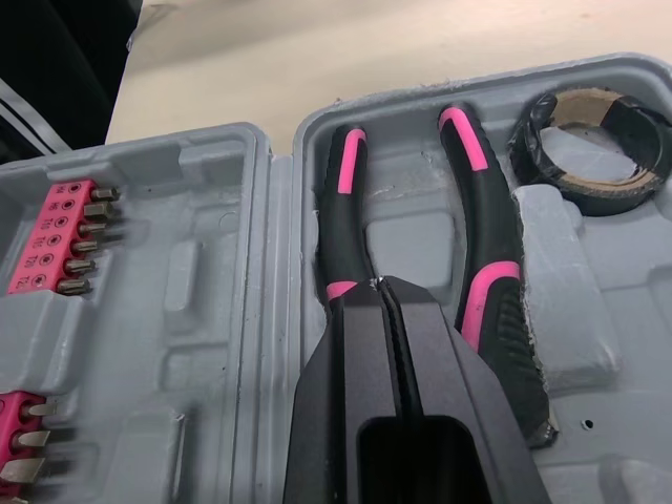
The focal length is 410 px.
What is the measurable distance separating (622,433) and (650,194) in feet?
0.222

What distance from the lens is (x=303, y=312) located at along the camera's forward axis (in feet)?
0.367

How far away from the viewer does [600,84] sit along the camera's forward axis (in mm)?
134

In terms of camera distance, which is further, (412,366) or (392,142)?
(392,142)

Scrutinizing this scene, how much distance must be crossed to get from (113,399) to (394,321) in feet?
0.284

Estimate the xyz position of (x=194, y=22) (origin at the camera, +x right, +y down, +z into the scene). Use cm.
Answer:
(-8.3, -13.2, 23.3)

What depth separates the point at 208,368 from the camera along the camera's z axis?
114mm

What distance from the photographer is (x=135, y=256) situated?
0.142 meters

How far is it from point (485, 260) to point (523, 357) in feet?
0.081

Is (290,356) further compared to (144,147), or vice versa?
(144,147)

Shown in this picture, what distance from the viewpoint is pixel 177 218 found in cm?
14.7

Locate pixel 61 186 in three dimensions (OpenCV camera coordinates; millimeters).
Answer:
(-102, -25, 150)

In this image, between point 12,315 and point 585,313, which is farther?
point 12,315

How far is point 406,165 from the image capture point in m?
0.149

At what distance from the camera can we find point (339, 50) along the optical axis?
19.9 cm

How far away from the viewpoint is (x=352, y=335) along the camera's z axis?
0.069m

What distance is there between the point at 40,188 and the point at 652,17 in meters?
0.260

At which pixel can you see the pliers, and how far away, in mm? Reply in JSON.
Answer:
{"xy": [485, 242], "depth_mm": 107}
